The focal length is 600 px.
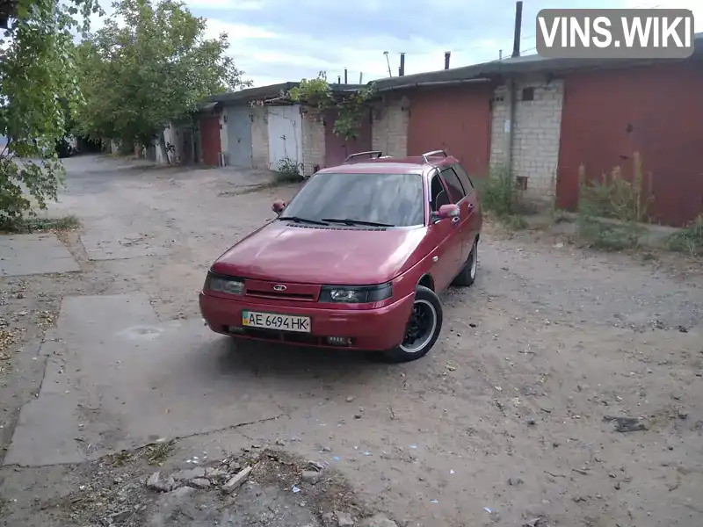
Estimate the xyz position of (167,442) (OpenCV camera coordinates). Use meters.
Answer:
(-1.12, 1.09, 3.64)

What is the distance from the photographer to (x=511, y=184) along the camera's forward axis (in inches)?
448

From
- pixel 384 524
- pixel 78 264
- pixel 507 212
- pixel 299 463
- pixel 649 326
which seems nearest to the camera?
pixel 384 524

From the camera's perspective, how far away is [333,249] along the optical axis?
464cm

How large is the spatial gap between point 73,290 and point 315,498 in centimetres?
514

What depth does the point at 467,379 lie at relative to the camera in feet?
14.8

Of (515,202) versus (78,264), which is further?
(515,202)

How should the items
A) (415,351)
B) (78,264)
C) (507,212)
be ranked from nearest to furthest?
1. (415,351)
2. (78,264)
3. (507,212)

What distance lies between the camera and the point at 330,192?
224 inches

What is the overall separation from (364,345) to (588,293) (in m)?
3.50

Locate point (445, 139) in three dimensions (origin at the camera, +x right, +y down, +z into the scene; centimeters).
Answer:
(215, -285, 1366)

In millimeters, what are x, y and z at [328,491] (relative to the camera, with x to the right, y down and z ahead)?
(-121, 1186, 3100)

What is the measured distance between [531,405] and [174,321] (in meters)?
3.52

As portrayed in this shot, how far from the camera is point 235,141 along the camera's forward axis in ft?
78.9

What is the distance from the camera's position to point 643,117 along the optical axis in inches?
367

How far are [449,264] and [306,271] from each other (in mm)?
1812

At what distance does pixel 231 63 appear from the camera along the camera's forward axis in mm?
31375

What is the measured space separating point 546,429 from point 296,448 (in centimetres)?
158

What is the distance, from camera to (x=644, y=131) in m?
9.36

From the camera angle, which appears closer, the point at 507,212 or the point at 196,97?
the point at 507,212

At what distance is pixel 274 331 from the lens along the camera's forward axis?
14.1 ft

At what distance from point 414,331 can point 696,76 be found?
661cm

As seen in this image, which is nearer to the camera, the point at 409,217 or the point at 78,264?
the point at 409,217
